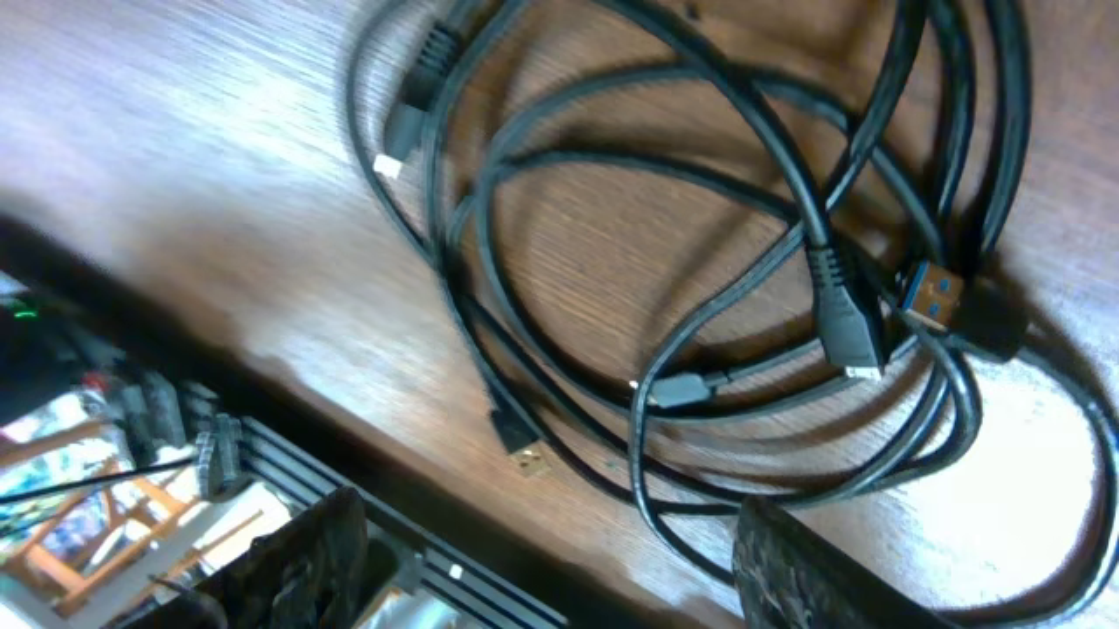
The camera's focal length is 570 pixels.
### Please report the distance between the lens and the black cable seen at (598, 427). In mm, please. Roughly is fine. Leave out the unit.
222

